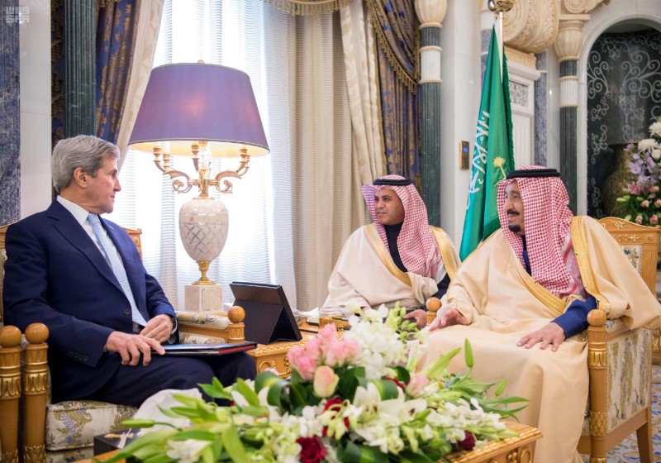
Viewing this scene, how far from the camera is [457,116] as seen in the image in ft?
17.9

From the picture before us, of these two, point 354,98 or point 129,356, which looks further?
point 354,98

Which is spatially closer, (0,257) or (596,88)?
(0,257)

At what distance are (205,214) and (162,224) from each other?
1.06 metres

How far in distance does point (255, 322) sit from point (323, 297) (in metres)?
1.94

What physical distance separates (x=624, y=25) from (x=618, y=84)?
0.62 meters

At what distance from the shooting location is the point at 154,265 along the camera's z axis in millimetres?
4020

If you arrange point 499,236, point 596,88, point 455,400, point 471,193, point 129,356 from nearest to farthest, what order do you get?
point 455,400 < point 129,356 < point 499,236 < point 471,193 < point 596,88

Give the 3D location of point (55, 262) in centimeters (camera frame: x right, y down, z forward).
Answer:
(-101, 11, 239)

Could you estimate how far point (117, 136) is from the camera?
3699 mm

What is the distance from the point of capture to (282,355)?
2824mm

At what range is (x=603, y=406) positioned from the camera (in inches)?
100

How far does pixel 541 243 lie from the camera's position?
9.95 ft

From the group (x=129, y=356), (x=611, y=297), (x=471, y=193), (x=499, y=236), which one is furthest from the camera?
(x=471, y=193)

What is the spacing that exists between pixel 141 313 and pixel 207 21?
237 cm

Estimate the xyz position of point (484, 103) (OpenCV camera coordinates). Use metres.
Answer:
(1.11, -0.92, 4.68)

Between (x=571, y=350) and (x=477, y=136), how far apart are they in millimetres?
2370

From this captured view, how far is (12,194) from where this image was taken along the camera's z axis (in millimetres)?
2898

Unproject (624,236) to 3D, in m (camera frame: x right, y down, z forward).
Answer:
(1.50, 0.02, 3.33)

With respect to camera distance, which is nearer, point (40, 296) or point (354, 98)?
point (40, 296)

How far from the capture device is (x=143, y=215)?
4027 millimetres

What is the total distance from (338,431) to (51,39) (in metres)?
2.93

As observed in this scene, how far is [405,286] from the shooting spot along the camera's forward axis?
3688mm
